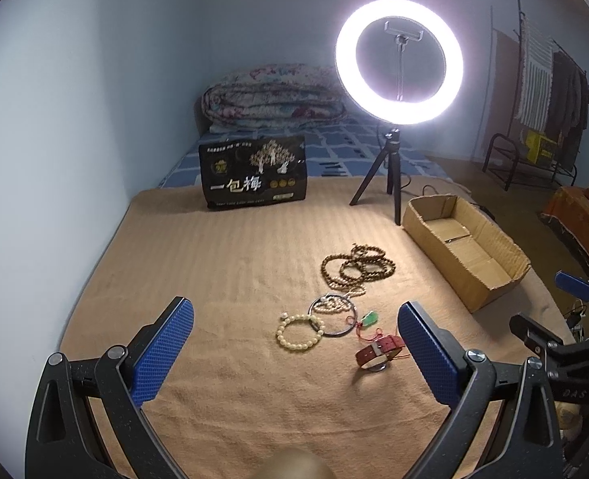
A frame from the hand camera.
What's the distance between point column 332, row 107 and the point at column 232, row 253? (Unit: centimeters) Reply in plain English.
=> It's about 98.0 cm.
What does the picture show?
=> A robot gripper reaches over a brown table with beaded jewelry, an open cardboard box, a black package and a glowing ring light, with a bed behind it.
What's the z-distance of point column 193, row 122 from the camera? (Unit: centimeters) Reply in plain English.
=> 102.1 cm or so.
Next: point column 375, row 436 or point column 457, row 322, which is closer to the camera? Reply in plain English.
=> Point column 375, row 436 is nearer the lens.
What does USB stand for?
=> Universal Serial Bus
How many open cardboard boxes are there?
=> Just one
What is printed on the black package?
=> It has a pale tree-like design and large light-coloured characters.
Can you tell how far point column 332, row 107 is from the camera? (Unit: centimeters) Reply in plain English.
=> About 109.0 cm.
